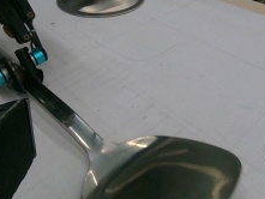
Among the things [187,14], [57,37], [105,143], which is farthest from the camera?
[187,14]

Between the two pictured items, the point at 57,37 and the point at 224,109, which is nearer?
the point at 224,109

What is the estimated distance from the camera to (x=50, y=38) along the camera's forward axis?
34.0 centimetres

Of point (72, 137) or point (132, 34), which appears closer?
point (72, 137)

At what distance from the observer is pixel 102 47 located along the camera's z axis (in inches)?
12.69

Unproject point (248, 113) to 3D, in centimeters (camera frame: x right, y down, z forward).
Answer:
(10.5, 1.2, 23.9)

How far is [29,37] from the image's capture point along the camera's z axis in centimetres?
24.5

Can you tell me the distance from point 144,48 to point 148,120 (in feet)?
0.394

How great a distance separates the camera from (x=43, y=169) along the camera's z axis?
0.195 m

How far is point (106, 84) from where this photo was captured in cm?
26.9

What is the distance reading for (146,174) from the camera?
0.608 feet

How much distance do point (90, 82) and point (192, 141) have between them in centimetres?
12.2

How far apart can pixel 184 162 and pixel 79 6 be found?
30.9 centimetres

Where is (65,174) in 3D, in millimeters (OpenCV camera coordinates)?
(-50, 56, 192)

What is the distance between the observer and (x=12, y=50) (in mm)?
320

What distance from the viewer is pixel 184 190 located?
0.584 feet

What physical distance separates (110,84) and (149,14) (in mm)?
170
